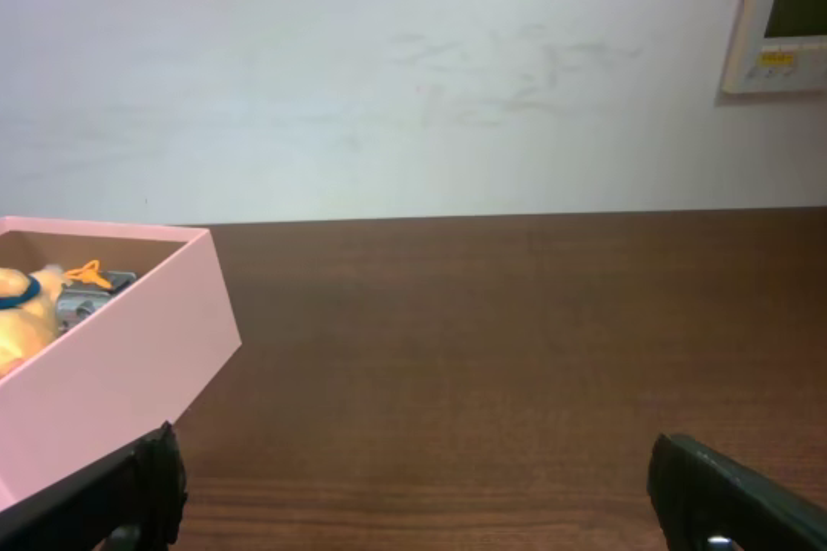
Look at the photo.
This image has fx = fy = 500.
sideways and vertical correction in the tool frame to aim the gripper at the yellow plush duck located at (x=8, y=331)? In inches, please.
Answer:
11.0 inches to the left / 4.0 inches down
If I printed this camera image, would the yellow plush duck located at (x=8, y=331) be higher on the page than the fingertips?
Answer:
yes
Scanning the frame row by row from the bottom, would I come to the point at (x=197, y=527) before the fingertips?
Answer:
yes
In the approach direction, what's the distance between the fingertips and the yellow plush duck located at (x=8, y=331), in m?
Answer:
about 0.211 meters
